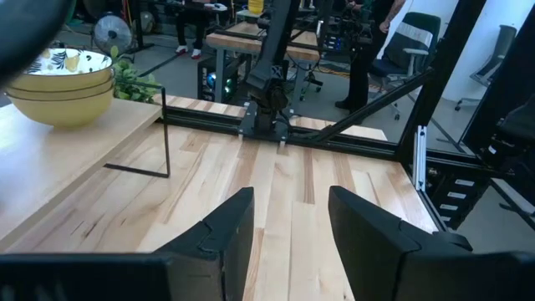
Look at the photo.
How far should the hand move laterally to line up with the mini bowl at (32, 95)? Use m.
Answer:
Around 0.269m to the left.
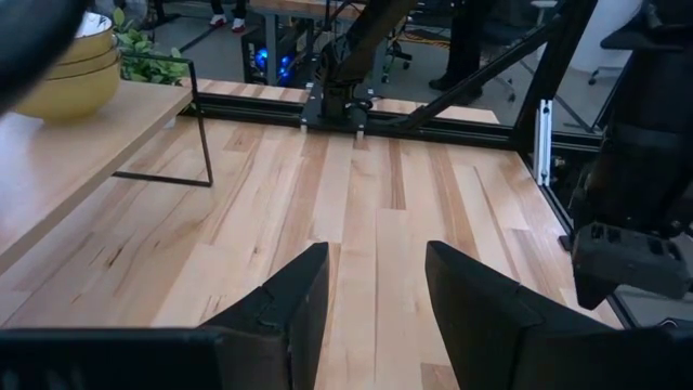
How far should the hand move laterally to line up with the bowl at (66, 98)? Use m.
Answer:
Around 0.257m to the left.
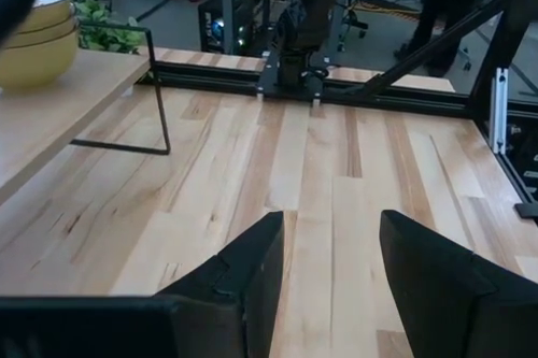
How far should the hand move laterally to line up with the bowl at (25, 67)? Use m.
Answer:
Around 0.256m to the left.
